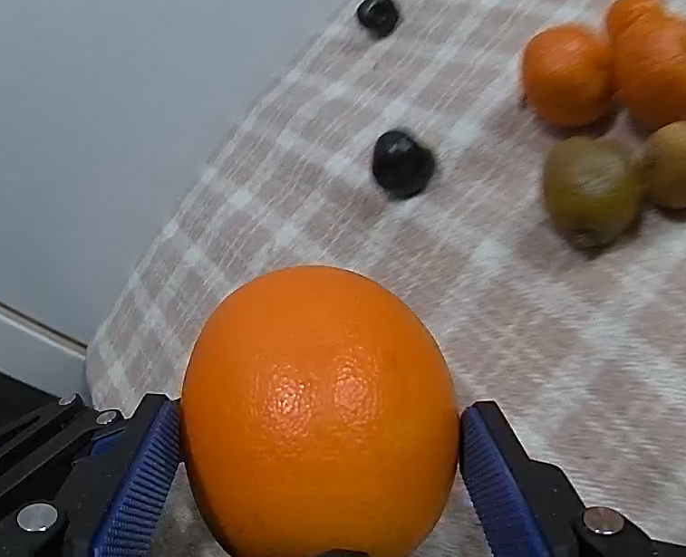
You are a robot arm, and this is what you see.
- distance camera the surface at (4, 29)
Give it in cm. Roughly is fine.
= 24
- From the surface at (424, 158), how far is the surface at (489, 97)? Give it in cm. Roughly is fine.
= 4
- Which is at a greater distance from the camera, the surface at (103, 263) or the orange at (319, 392)?
= surface at (103, 263)
